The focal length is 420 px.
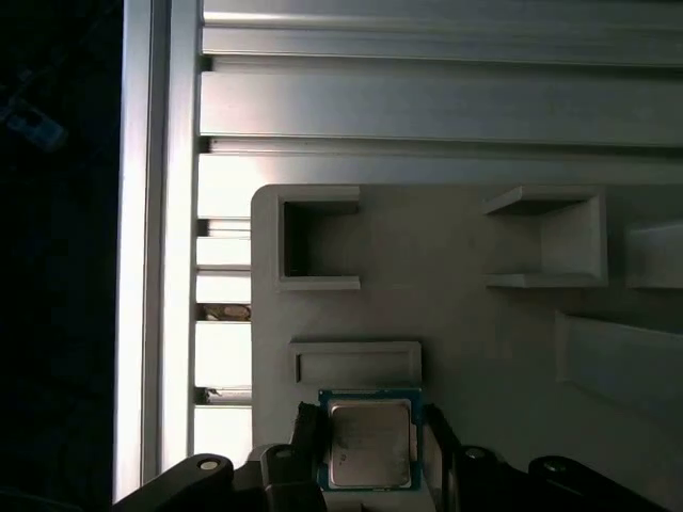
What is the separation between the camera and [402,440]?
0.150 meters

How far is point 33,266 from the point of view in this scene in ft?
3.367

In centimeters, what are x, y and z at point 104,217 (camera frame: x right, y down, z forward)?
(-58.2, -11.6, 103.8)

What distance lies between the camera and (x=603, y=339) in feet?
0.546

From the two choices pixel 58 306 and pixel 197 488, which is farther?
pixel 58 306

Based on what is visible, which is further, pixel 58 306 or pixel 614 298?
pixel 58 306

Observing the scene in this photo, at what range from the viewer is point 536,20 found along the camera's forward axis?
0.207 metres

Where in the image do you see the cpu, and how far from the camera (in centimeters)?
(370, 444), 15.0 centimeters

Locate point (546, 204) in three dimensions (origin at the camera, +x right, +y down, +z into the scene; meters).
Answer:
(0.083, -0.024, 0.169)

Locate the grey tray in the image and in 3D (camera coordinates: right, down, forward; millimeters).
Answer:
[491, 352], at (71, 41, 196)

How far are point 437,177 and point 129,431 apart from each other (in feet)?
0.625

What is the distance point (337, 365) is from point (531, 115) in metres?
0.152

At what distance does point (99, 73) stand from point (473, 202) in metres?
1.170

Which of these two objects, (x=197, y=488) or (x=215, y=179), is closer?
(x=197, y=488)

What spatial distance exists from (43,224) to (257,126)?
3.531 feet

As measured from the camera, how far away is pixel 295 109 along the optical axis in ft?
0.670

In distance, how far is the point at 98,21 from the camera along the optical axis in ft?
3.449

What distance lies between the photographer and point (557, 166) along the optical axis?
205mm

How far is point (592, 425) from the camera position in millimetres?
197
